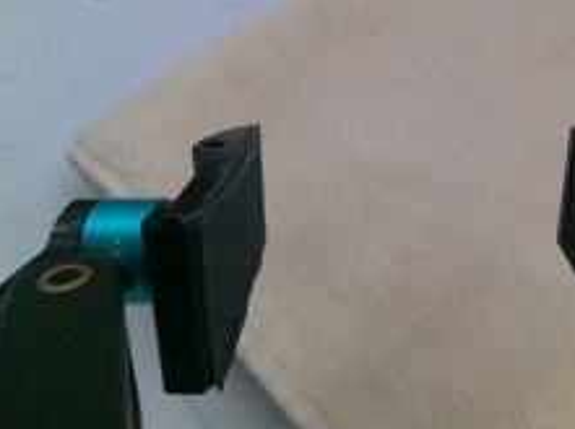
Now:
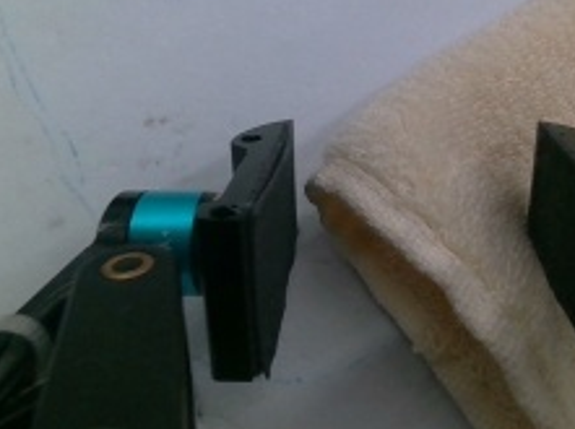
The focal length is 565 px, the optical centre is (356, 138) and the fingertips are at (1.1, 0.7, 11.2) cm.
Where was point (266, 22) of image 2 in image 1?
[63, 86]
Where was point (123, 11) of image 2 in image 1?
out of view
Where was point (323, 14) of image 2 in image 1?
[98, 77]
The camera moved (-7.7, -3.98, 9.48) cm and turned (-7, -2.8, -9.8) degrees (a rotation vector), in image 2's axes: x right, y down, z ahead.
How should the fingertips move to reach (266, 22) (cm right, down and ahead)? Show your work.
In image 1: (63, 86)
Lens distortion: small
With the camera's turn undone = (63, 86) rotated by (7, 2.8, 9.8) degrees = (109, -30)
Parallax in x = 109 − 266 = -157 px
Pixels from centre = 109 − 356 = -247 px
Depth = (focal length × move right − pixels from centre × move ahead) / parallax = (565 × (-7.7) − (-247) × 9.48) / (-157) = (-4350.5 − (-2341.56)) / (-157) = -2008.94 / (-157) = 12.8 cm
Right of the camera = (x − centre x) × depth / focal length = (266 − 356) × 12.8 / 565 = -2.0 cm
Down from the camera = (y − centre y) × depth / focal length = (22 − 138) × 12.8 / 565 = -2.6 cm
Offset = (right, down, depth) − fingertips = (-2.0, -2.6, 12.8) − (1.1, 0.7, 11.2) = (-3.1, -3.3, 1.6) cm
If I closed now, would that point be between the fingertips? no
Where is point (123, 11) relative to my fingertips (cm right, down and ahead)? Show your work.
In image 1: out of view, so can't triangulate
Depth ≈ 12.2 cm
Right of the camera = (x − centre x) × depth / focal length = (123 − 356) × 12.2 / 565 = -5.0 cm
Down from the camera = (y − centre y) × depth / focal length = (11 − 138) × 12.2 / 565 = -2.7 cm
Offset = (right, down, depth) − fingertips = (-5.0, -2.7, 12.2) − (1.1, 0.7, 11.2) = (-6.1, -3.4, 1.0) cm
If I closed now, would that point be between the fingertips? no
